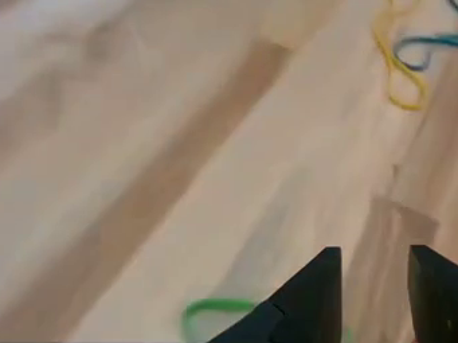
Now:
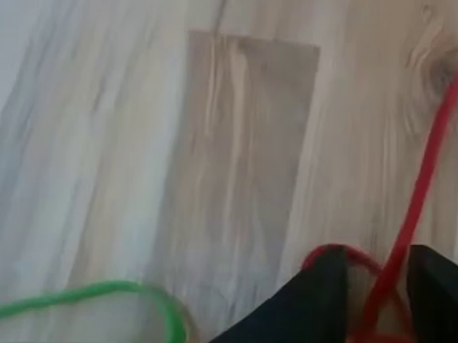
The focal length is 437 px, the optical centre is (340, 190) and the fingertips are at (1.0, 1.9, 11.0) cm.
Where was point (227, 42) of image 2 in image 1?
[392, 205]
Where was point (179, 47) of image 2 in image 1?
[367, 201]
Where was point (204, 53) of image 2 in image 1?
[379, 208]
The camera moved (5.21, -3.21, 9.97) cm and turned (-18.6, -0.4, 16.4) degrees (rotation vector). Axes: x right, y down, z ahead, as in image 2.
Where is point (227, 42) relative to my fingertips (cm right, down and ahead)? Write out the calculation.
Match in image 1: (392, 205)
Lens distortion: small
Corrected for the turn = (392, 205) rotated by (18.6, 0.4, -16.4) degrees = (379, 44)
Shift in x = 379 - 227 = 152 px
Pixels from centre = 379 - 340 = 39 px
Depth = (focal length * move right - pixels from centre * move ahead) / shift = (437 * 5.21 - 39 * 9.97) / 152 = (2276.77 - 388.83) / 152 = 1887.94 / 152 = 12.4 cm
Right of the camera = (x - centre x) * depth / focal length = (227 - 340) * 12.4 / 437 = -3.2 cm
Down from the camera = (y - centre y) * depth / focal length = (42 - 190) * 12.4 / 437 = -4.2 cm
Offset = (right, down, depth) - fingertips = (-3.2, -4.2, 12.4) - (1.0, 1.9, 11.0) = (-4.2, -6.1, 1.4) cm
Between the fingers? no
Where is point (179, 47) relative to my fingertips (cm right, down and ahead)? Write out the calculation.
Match in image 1: (367, 201)
Lens distortion: small
Corrected for the turn = (367, 201) rotated by (18.6, 0.4, -16.4) degrees = (353, 48)
Shift in x = 353 - 179 = 174 px
Pixels from centre = 353 - 340 = 13 px
Depth = (focal length * move right - pixels from centre * move ahead) / shift = (437 * 5.21 - 13 * 9.97) / 174 = (2276.77 - 129.61) / 174 = 2147.16 / 174 = 12.3 cm
Right of the camera = (x - centre x) * depth / focal length = (179 - 340) * 12.3 / 437 = -4.5 cm
Down from the camera = (y - centre y) * depth / focal length = (47 - 190) * 12.3 / 437 = -4.0 cm
Offset = (right, down, depth) - fingertips = (-4.5, -4.0, 12.3) - (1.0, 1.9, 11.0) = (-5.5, -5.9, 1.3) cm
Between the fingers? no
